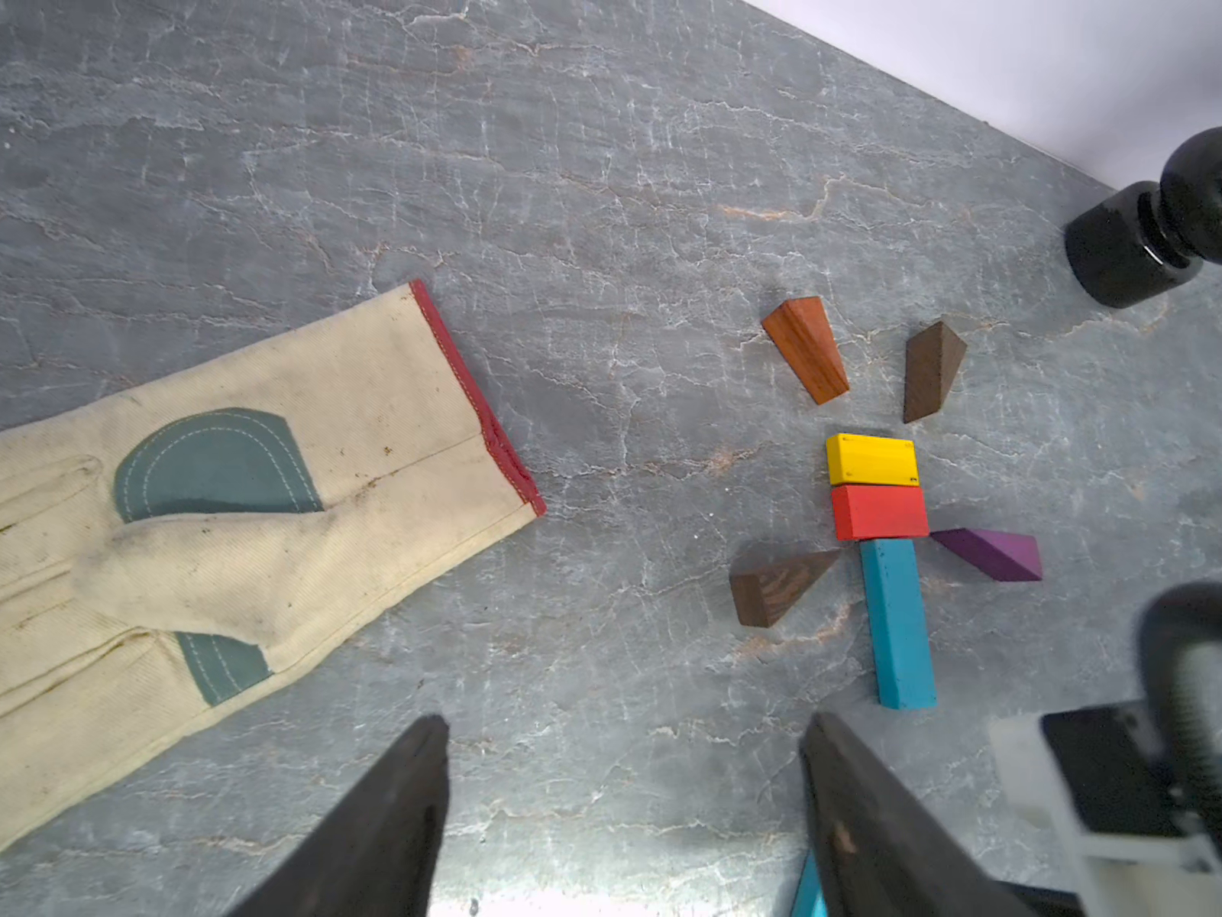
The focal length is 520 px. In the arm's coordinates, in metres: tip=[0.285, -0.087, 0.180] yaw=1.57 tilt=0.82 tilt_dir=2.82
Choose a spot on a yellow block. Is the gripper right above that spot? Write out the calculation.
Yellow block: at (871, 460)
Where the gripper would land: (503, 666)
Offset right in the image ≈ 0.219 m
Offset up in the image ≈ 0.110 m
Image right, in the arm's axes = (cos(yaw), sin(yaw)) = (cos(1.57), sin(1.57)) = (0.001, 1.000)
Image up, in the arm's axes = (-sin(yaw), cos(yaw)) = (-1.000, 0.001)
Move = offset right × image right + offset up × image up = 0.219 × (0.001, 1.000) + 0.110 × (-1.000, 0.001) = (-0.110, 0.219) m
New position = tip + move = (0.285, -0.087) + (-0.110, 0.219) = (0.175, 0.132) m
Distance to move = √((-0.110)² + 0.219²) = 0.245 m
Lined up (within 0.02 m)? 0.245 ≥ 0.02, so no
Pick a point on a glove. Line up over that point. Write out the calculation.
Glove: at (193, 555)
Where the gripper would land: (503, 666)
Offset right in the image ≈ -0.125 m
Offset up in the image ≈ 0.042 m
Image right, in the arm's axes = (cos(yaw), sin(yaw)) = (cos(1.57), sin(1.57)) = (0.001, 1.000)
Image up, in the arm's axes = (-sin(yaw), cos(yaw)) = (-1.000, 0.001)
Move = offset right × image right + offset up × image up = -0.125 × (0.001, 1.000) + 0.042 × (-1.000, 0.001) = (-0.042, -0.125) m
New position = tip + move = (0.285, -0.087) + (-0.042, -0.125) = (0.243, -0.212) m
Distance to move = √((-0.042)² + (-0.125)²) = 0.132 m
Lined up before the move (within 0.02 m)? 0.132 ≥ 0.02, so no
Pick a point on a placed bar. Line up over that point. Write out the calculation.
Placed bar: at (895, 623)
Where the gripper would land: (503, 666)
Offset right in the image ≈ 0.223 m
Offset up in the image ≈ 0.017 m
Image right, in the arm's axes = (cos(yaw), sin(yaw)) = (cos(1.57), sin(1.57)) = (0.001, 1.000)
Image up, in the arm's axes = (-sin(yaw), cos(yaw)) = (-1.000, 0.001)
Move = offset right × image right + offset up × image up = 0.223 × (0.001, 1.000) + 0.017 × (-1.000, 0.001) = (-0.017, 0.223) m
New position = tip + move = (0.285, -0.087) + (-0.017, 0.223) = (0.268, 0.136) m
Distance to move = √((-0.017)² + 0.223²) = 0.224 m
Lined up before the move (within 0.02 m)? 0.224 ≥ 0.02, so no
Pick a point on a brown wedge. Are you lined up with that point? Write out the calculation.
Brown wedge: at (779, 588)
Where the gripper would land: (503, 666)
Offset right in the image ≈ 0.135 m
Offset up in the image ≈ 0.034 m
Image right, in the arm's axes = (cos(yaw), sin(yaw)) = (cos(1.57), sin(1.57)) = (0.001, 1.000)
Image up, in the arm's axes = (-sin(yaw), cos(yaw)) = (-1.000, 0.001)
Move = offset right × image right + offset up × image up = 0.135 × (0.001, 1.000) + 0.034 × (-1.000, 0.001) = (-0.034, 0.135) m
New position = tip + move = (0.285, -0.087) + (-0.034, 0.135) = (0.251, 0.048) m
Distance to move = √((-0.034)² + 0.135²) = 0.139 m
Lined up (within 0.02 m)? 0.139 ≥ 0.02, so no
